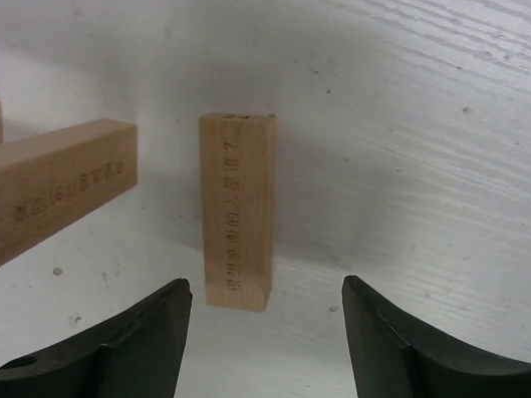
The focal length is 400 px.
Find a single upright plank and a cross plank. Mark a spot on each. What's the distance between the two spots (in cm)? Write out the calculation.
Single upright plank: pixel (239, 213), depth: about 14.1 cm
Cross plank: pixel (42, 186), depth: about 10.6 cm
Offset in the image plane: about 5.0 cm
Depth offset = 14.1 - 10.6 = 3.5 cm
Total distance = sqrt(offset in the image plane^2 + depth offset^2) = sqrt(5.0^2 + 3.5^2) = 6.1 cm
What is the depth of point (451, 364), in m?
0.066
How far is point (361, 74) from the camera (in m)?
0.128
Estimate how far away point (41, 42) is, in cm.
14.1
